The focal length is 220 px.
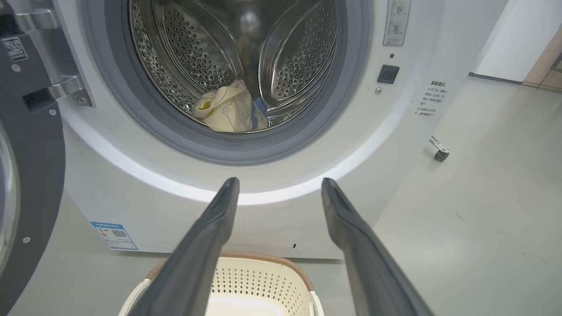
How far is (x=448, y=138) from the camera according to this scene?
1.167 metres

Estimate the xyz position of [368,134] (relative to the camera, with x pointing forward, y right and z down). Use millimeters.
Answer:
(318, 130, -27)

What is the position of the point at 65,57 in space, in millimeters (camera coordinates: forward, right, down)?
(238, -252, -112)

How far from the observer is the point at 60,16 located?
0.215 m

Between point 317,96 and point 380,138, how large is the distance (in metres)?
0.110

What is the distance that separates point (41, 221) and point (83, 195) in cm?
13.9

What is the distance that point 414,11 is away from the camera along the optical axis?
0.228 m

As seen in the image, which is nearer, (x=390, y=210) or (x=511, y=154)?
(x=390, y=210)

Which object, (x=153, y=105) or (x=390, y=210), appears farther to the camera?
(x=390, y=210)

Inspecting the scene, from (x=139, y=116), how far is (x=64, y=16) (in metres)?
0.131

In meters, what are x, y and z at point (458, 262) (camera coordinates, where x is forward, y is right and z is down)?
(0.576, 0.494, 0.307)

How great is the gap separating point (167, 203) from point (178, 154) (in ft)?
0.335

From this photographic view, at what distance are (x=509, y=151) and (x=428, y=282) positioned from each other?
3.620ft

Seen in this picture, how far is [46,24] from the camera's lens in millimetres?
211

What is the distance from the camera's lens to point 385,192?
378mm

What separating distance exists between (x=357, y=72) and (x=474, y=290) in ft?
2.135

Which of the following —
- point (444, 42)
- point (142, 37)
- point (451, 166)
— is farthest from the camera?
point (451, 166)

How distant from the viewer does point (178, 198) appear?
1.199 feet

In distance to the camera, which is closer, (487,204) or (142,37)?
(142,37)

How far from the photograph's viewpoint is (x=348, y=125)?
31.4 cm

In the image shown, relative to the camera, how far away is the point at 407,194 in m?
0.773

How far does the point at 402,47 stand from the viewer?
25.1 cm

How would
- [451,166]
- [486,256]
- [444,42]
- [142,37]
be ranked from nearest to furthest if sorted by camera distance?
[444,42]
[142,37]
[486,256]
[451,166]
